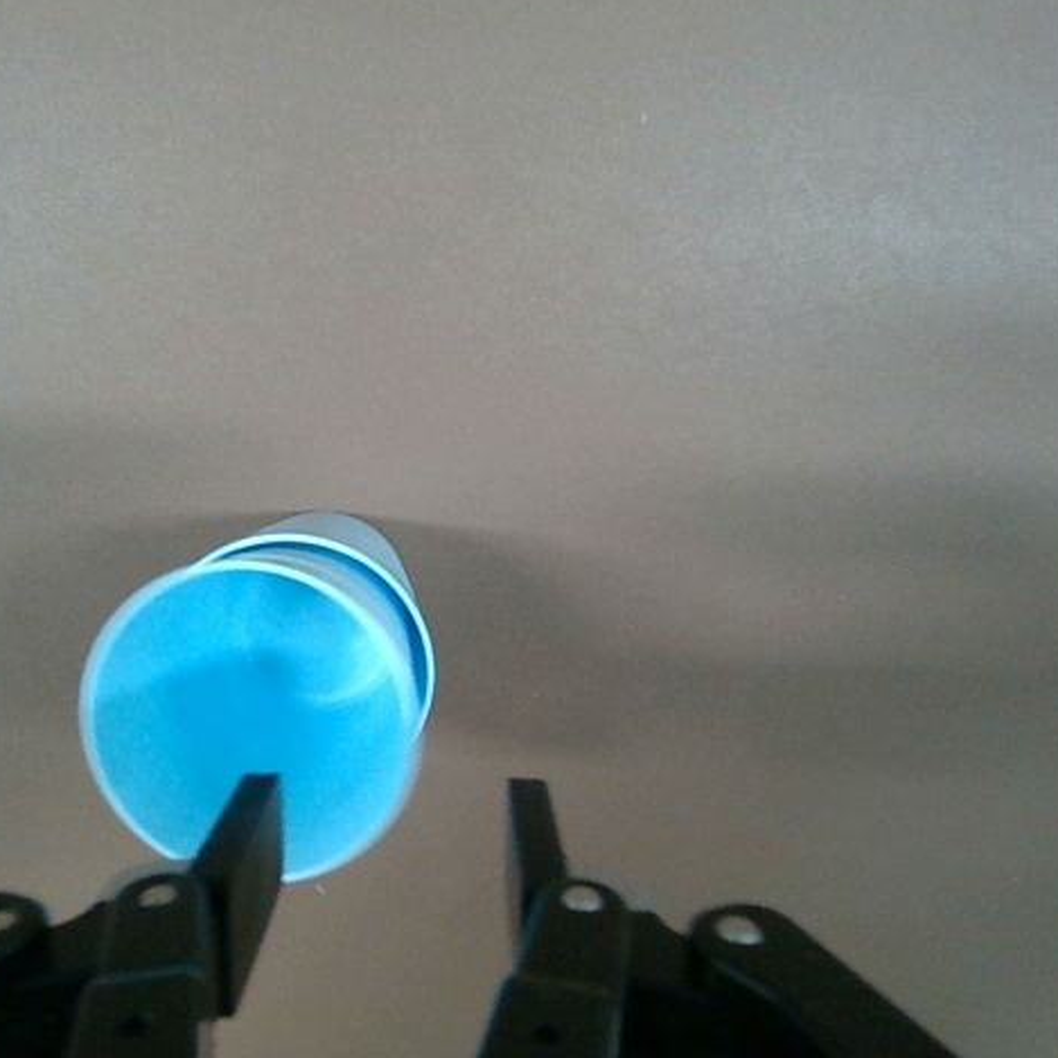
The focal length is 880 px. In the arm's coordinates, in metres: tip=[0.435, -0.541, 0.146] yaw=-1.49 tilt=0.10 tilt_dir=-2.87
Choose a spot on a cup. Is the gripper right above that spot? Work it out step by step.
Cup: at (251, 711)
Where the gripper would land: (403, 714)
Offset right in the image: about -0.049 m
Offset up in the image: about -0.015 m
Image right, in the arm's axes = (cos(yaw), sin(yaw)) = (cos(-1.49), sin(-1.49)) = (0.081, -0.997)
Image up, in the arm's axes = (-sin(yaw), cos(yaw)) = (0.997, 0.081)
Move = offset right * image right + offset up * image up = -0.049 * (0.081, -0.997) + (-0.015) * (0.997, 0.081) = (-0.019, 0.048) m
Target = tip + move = (0.435, -0.541) + (-0.019, 0.048) = (0.416, -0.493) m
Length of the move = sqrt((-0.019)^2 + 0.048^2) = 0.052 m
Lined up (within 0.02 m)? 0.052 >= 0.02, so no
